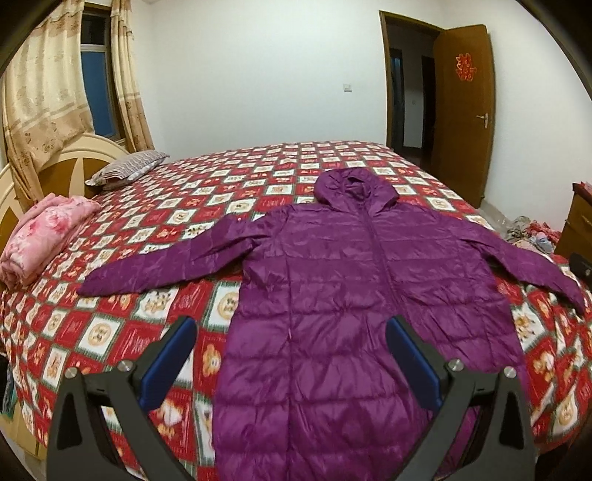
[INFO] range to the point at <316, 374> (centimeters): 21.5
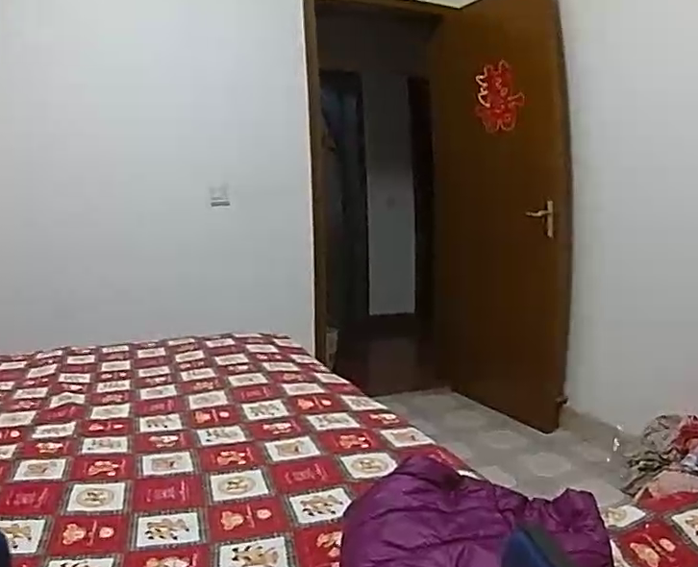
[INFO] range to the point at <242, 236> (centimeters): 261.8
